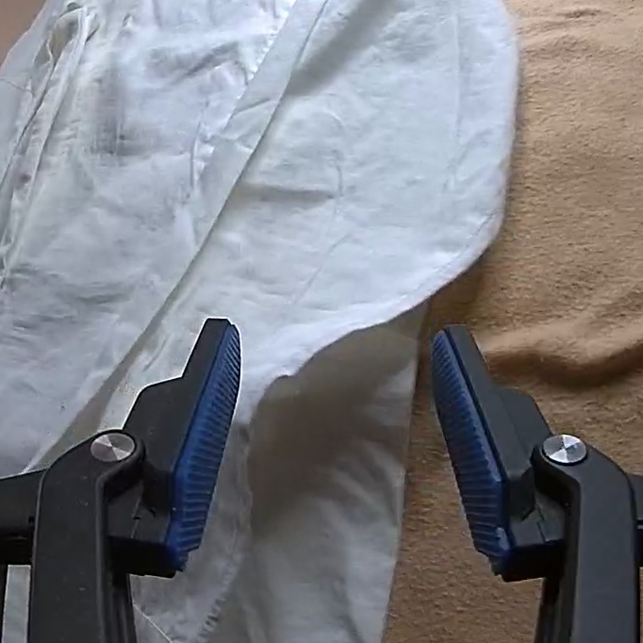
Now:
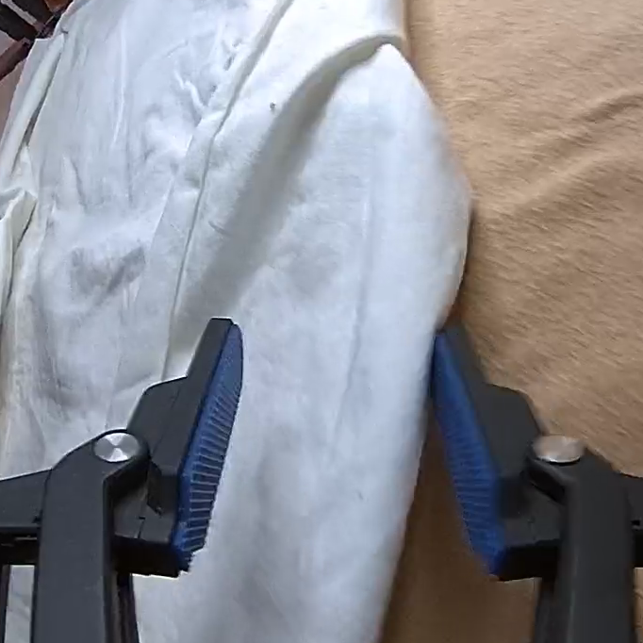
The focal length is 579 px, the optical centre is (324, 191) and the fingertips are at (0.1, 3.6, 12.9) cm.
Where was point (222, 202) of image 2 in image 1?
[322, 34]
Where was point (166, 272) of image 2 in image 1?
[257, 66]
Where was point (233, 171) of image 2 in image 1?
[333, 18]
